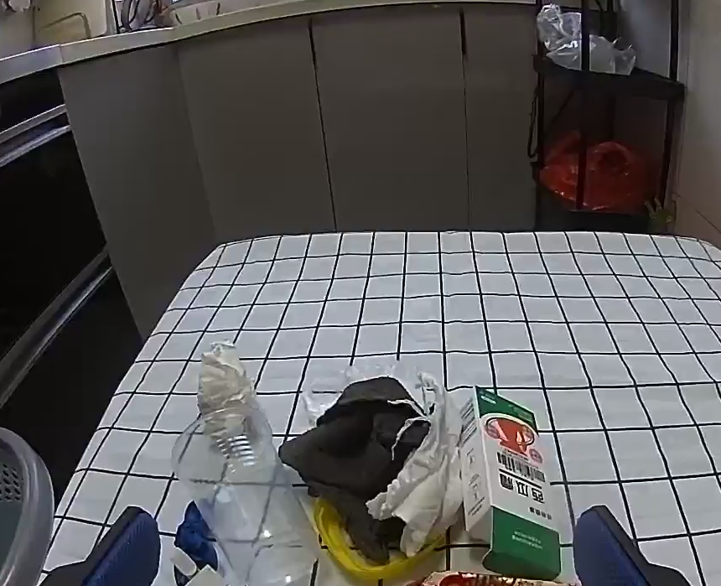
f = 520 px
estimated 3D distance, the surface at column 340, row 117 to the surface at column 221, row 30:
38 cm.
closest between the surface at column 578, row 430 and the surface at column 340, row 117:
The surface at column 578, row 430.
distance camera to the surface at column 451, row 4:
107 cm.
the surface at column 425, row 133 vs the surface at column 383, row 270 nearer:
The surface at column 383, row 270.
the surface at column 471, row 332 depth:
45 cm.
